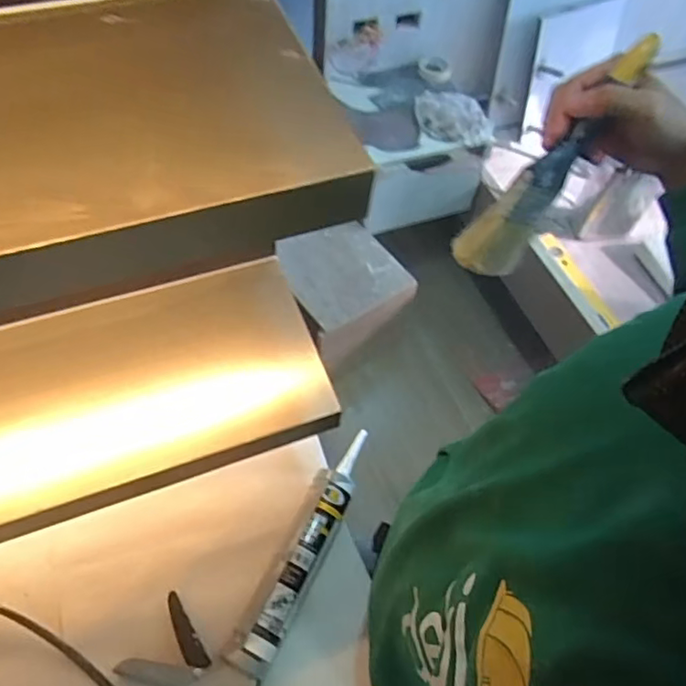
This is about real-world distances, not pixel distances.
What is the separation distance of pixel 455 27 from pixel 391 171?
0.468 m

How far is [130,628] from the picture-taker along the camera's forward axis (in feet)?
2.063

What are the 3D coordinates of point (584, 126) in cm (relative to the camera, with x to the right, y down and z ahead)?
(19.3, -17.4, 46.5)

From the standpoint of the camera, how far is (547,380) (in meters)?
0.367

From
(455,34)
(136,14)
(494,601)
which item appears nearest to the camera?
(494,601)

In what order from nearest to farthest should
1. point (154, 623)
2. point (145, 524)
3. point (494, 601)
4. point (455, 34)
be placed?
1. point (494, 601)
2. point (154, 623)
3. point (145, 524)
4. point (455, 34)

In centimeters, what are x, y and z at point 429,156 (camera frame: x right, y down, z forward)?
(22.1, -47.5, 147.9)

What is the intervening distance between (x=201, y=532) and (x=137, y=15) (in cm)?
55.7

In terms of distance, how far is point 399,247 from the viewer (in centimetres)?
172.3

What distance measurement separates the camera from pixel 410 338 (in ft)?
5.687

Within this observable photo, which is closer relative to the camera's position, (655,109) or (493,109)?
(655,109)

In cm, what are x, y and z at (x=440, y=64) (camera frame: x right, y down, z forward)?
(27.5, -78.8, 163.9)

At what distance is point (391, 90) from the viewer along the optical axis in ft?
5.158

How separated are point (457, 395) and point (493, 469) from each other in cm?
138.8

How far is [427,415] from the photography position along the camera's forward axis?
172.9cm

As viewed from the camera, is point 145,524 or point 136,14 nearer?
point 136,14

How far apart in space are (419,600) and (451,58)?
5.219 ft

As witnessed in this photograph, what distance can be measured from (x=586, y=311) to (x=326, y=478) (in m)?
0.993

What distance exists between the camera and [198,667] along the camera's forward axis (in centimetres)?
59.8

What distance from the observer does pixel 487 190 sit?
63.35 inches

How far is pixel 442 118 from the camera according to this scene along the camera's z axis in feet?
4.852

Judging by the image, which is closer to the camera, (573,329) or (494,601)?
(494,601)

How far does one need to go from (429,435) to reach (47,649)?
4.054 feet
